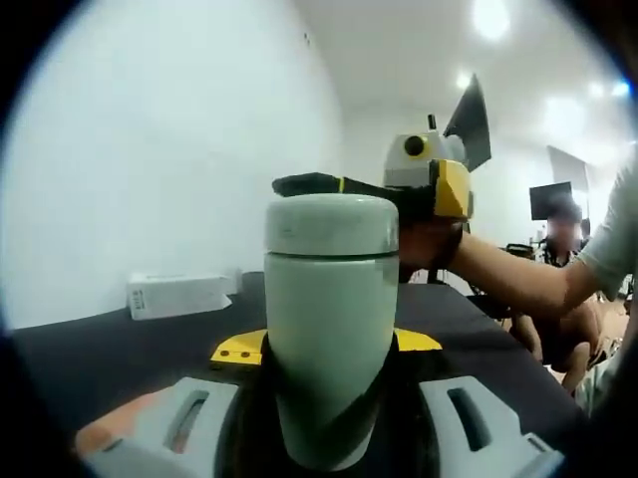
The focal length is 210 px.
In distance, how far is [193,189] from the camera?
17.94 inches

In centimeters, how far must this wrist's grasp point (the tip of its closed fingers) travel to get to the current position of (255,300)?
34.4

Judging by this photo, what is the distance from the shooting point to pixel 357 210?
69 millimetres

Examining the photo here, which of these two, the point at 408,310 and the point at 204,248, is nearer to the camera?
the point at 408,310

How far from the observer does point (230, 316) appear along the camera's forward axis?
1.076ft

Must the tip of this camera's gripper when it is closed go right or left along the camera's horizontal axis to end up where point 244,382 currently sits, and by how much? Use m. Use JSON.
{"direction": "left", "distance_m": 0.026}

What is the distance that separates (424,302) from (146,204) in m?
0.658

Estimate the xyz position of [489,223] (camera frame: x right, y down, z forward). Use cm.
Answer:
(203.1, -18.5, 197.7)

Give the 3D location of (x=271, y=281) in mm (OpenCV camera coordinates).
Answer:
(-20, 17, 80)

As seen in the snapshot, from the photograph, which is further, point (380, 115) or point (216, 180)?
point (380, 115)

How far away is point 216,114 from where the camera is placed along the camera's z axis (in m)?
0.485

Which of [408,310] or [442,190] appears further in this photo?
[408,310]

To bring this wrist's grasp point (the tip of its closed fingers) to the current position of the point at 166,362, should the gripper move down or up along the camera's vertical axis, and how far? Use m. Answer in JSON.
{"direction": "down", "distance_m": 0.093}

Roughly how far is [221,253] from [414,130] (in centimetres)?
248.9

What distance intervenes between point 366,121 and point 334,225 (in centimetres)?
268.3

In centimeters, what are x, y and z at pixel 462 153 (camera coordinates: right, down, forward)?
(14.6, -9.0, 17.4)

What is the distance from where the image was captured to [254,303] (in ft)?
1.332

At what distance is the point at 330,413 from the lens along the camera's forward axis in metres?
0.072

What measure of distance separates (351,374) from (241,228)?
674 millimetres

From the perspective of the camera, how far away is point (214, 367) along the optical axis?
65 millimetres

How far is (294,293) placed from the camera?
73 mm

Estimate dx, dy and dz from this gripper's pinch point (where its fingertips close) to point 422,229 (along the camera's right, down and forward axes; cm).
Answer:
(9.8, -5.9, 6.4)

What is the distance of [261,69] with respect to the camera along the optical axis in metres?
0.645

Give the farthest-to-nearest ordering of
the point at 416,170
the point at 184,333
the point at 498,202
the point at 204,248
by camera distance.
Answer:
the point at 498,202
the point at 204,248
the point at 184,333
the point at 416,170

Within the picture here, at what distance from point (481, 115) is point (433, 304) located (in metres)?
0.618

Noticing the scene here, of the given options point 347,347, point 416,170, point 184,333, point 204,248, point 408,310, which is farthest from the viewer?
point 204,248

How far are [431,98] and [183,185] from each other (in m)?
2.595
